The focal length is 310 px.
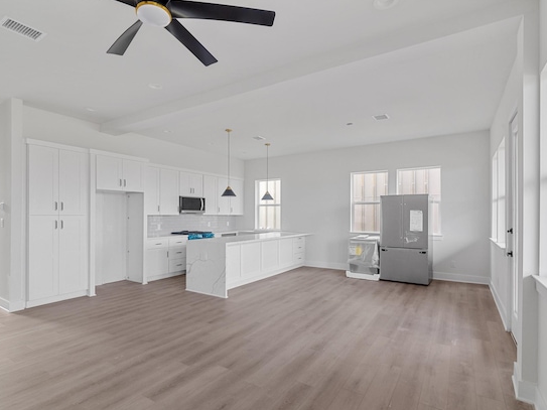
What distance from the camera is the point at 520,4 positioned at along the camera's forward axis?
2.36m

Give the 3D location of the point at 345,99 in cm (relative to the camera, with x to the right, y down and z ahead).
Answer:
(99, -146, 429)

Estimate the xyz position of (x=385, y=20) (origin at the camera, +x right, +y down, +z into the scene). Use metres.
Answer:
(0.95, -1.56, 2.64)

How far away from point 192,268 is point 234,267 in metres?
0.72

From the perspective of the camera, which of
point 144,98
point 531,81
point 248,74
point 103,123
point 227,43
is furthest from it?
point 103,123

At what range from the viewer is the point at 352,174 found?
24.1 feet

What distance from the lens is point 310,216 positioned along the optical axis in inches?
310

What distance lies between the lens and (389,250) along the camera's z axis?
6.11 m

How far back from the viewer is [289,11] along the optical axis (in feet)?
8.27

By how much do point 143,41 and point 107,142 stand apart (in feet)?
11.0

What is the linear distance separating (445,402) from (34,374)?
328cm

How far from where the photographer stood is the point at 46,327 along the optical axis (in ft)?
12.0

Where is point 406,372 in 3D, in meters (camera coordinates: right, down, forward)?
(1.13, 1.42, 2.62)

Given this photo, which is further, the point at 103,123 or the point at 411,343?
the point at 103,123

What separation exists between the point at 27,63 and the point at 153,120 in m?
1.70

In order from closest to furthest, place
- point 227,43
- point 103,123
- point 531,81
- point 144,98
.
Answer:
point 531,81
point 227,43
point 144,98
point 103,123

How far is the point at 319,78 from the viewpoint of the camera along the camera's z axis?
3.39 meters

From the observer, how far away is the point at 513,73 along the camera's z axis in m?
3.22

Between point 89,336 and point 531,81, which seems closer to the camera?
point 531,81

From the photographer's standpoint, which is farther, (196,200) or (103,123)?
(196,200)

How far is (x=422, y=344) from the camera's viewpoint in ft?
10.4

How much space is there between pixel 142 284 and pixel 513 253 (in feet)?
18.8

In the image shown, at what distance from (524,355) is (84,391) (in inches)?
130
